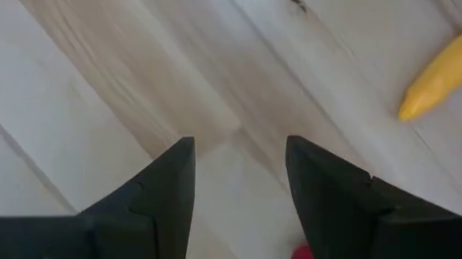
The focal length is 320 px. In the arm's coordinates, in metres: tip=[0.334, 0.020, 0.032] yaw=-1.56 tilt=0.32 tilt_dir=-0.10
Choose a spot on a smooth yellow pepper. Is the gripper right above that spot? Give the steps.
Smooth yellow pepper: pixel (459, 61)
Where the gripper would land: (230, 127)
Error right in the picture ≈ 0.106 m
Error up in the picture ≈ 0.032 m
Picture right, in the arm's axes = (cos(yaw), sin(yaw)) = (cos(-1.56), sin(-1.56)) = (0.011, -1.000)
Picture up, in the arm's axes = (-sin(yaw), cos(yaw)) = (1.000, 0.011)
Move = error right × picture right + error up × picture up = 0.106 × (0.011, -1.000) + 0.032 × (1.000, 0.011) = (0.033, -0.106) m
Target = tip + move = (0.334, 0.020) + (0.033, -0.106) = (0.367, -0.086) m
Distance to move = √(0.033² + (-0.106)²) = 0.111 m
Lined up (within 0.02 m)? 0.111 ≥ 0.02, so no
